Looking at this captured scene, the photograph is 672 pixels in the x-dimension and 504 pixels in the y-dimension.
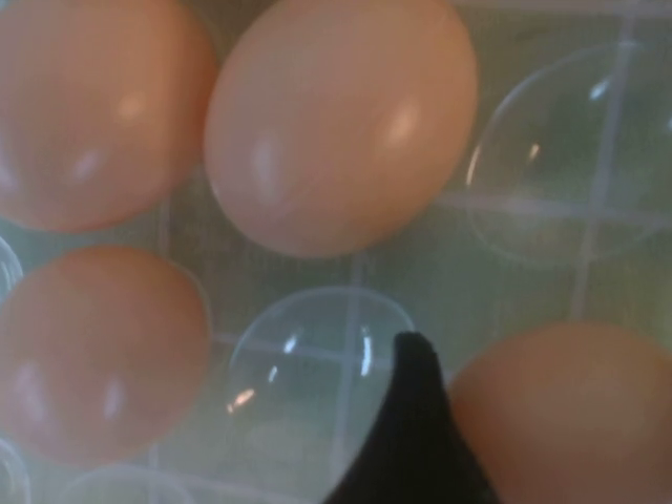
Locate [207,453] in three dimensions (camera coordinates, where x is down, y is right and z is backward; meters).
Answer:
(0.051, -0.031, -0.166)

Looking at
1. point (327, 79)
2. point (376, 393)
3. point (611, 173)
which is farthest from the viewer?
point (376, 393)

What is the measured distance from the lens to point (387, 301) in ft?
0.483

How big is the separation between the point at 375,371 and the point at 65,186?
79mm

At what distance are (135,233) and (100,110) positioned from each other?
0.152ft

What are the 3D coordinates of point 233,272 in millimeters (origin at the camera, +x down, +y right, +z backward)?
(3, -23, -155)

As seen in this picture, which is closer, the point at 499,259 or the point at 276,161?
the point at 276,161

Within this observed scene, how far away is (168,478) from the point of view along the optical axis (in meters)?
0.170

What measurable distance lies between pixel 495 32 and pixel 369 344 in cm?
7.4

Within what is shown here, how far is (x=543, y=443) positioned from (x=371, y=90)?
0.064m

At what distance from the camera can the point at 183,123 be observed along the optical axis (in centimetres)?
12.4

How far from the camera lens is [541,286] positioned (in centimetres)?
13.9

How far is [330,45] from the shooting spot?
0.105m

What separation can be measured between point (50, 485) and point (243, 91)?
13.2 cm

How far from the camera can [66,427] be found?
13.4cm

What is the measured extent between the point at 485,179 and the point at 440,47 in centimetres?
3.7

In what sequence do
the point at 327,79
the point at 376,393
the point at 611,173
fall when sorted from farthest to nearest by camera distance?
1. the point at 376,393
2. the point at 611,173
3. the point at 327,79

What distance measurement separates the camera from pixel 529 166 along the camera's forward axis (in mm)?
133

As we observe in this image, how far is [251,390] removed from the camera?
16.0cm

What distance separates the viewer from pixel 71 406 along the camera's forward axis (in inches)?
5.21

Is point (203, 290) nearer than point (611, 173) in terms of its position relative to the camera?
No

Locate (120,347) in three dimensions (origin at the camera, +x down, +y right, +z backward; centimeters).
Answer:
(1.8, -4.2, -13.0)

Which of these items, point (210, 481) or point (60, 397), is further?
point (210, 481)
